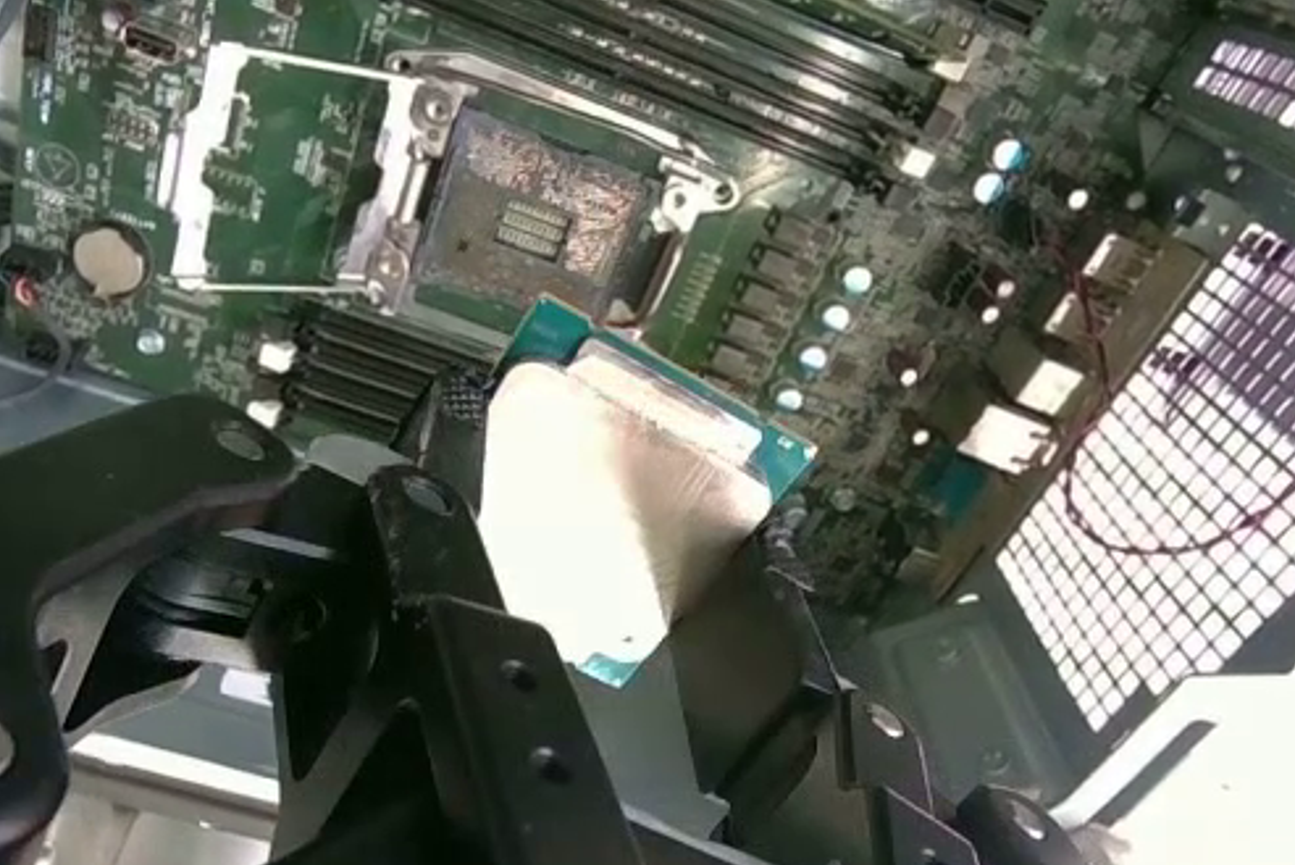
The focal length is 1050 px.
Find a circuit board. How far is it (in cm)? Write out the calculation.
Pixel: (812, 166)
Opposite edges: (11, 274), (1065, 274)
Size in the image = 1065 - 11 = 1054 px
Physical size ≈ 30.1 cm
Distance = focal length × physical size / size in the image = 1050 × 30.1 / 1054 = 30.0 cm
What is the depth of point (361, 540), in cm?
10.8
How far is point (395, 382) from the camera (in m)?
0.324
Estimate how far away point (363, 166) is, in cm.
29.0
